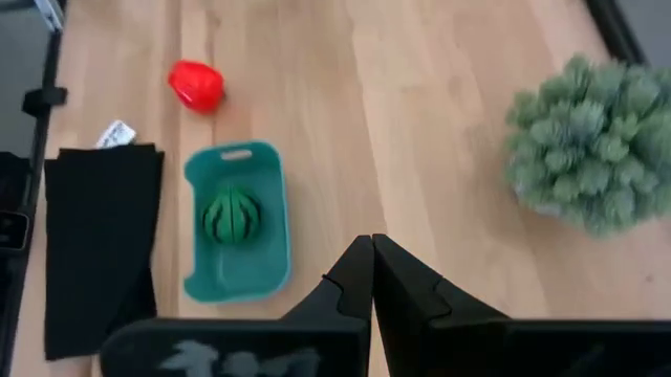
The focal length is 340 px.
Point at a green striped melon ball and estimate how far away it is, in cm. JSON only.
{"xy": [232, 216], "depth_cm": 32.7}
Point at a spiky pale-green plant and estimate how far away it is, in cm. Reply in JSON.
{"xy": [588, 172], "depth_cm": 24.9}
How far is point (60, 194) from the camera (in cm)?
37.8
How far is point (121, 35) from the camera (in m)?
0.47
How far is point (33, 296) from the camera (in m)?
0.37
